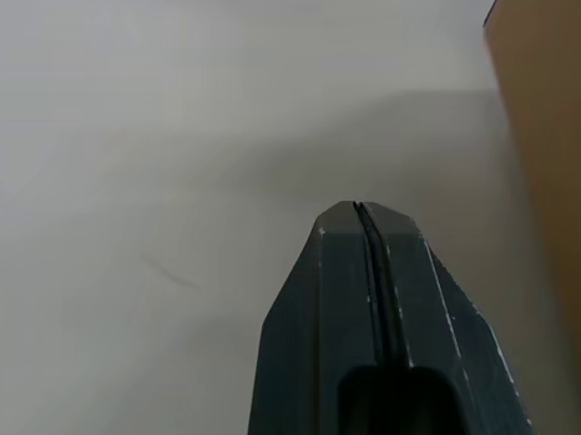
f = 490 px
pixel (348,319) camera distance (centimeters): 6.1
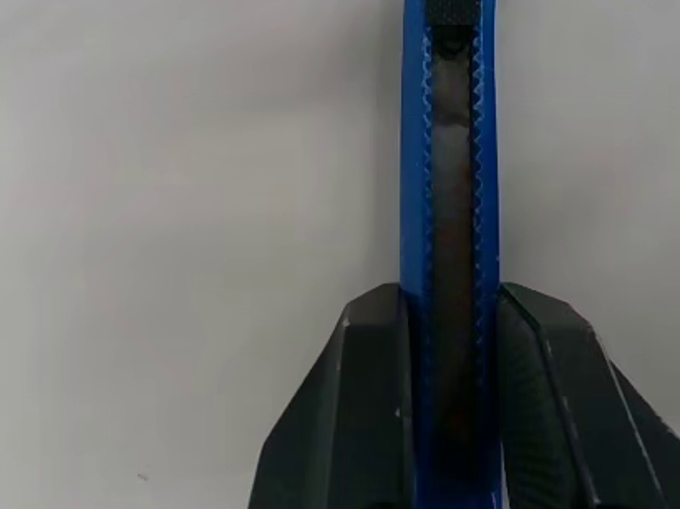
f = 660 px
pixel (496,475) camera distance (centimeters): 8.7
